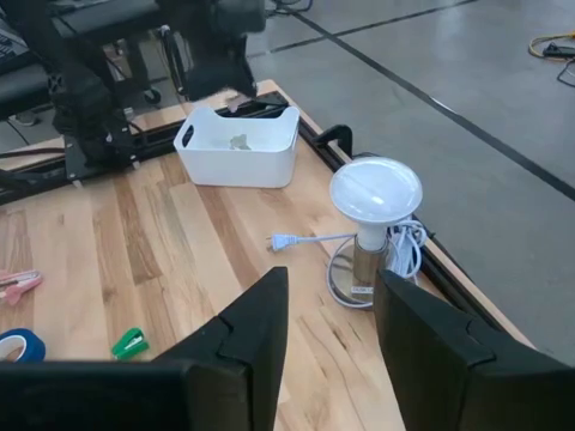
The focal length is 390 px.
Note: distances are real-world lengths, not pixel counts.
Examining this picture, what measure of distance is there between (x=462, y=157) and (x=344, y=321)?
1.88m

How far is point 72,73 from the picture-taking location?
610 mm

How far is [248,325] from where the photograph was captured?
7.2cm

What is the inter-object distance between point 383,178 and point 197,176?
0.37 meters

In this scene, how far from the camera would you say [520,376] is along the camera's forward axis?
4.7 cm

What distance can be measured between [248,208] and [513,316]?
122.2cm

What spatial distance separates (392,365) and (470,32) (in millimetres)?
3838

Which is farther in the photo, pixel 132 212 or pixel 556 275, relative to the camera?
pixel 556 275

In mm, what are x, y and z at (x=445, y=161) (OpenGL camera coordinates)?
(842, 291, -2068)

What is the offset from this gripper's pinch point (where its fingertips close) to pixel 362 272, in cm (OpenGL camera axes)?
(8.1, -5.2, -37.9)

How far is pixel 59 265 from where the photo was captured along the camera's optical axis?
581mm

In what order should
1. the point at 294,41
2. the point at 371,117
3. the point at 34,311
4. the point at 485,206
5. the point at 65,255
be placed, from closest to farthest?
the point at 34,311 < the point at 65,255 < the point at 485,206 < the point at 371,117 < the point at 294,41

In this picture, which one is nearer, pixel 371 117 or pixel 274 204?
pixel 274 204

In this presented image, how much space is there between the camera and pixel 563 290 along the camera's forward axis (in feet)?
4.76

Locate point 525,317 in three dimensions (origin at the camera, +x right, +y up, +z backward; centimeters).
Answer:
(86.0, -37.0, -138.4)

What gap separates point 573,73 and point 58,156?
316.9 centimetres

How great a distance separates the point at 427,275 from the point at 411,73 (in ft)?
8.71

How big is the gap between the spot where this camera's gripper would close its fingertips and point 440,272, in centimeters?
44.4

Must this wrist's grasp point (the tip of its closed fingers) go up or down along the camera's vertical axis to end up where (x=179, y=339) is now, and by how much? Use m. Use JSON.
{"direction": "down", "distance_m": 0.133}

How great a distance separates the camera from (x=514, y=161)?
2017mm

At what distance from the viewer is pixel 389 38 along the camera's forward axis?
10.791 ft

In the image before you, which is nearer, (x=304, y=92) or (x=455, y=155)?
(x=455, y=155)

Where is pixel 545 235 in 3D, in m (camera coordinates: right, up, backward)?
(1.112, -0.085, -1.649)

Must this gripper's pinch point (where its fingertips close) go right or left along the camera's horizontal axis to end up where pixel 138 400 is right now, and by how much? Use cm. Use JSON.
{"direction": "left", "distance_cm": 2.7}

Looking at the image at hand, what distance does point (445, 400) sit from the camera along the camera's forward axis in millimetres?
66

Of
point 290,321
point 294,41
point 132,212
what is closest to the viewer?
point 290,321

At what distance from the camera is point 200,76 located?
0.47 m
